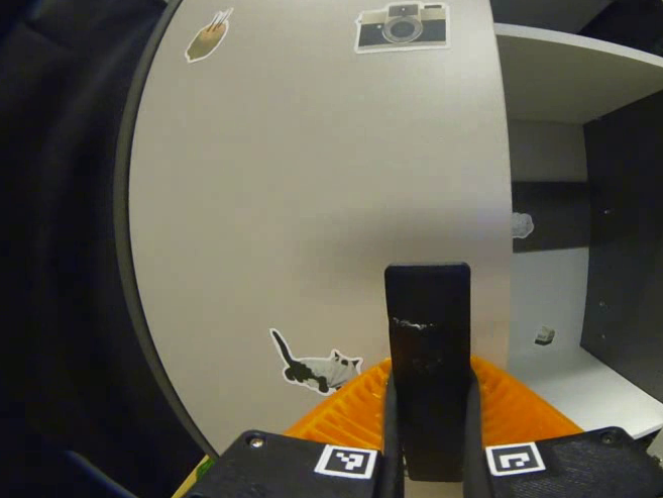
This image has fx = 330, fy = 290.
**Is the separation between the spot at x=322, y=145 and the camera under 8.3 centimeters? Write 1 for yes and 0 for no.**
0

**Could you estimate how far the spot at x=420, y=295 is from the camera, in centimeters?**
10.2 centimeters

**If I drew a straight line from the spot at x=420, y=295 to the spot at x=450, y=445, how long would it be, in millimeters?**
78 millimeters

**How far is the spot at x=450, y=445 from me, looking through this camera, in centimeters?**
10.4 centimeters

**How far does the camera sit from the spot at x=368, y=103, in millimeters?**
129 millimeters

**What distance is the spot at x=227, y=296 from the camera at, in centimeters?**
16.7 centimeters

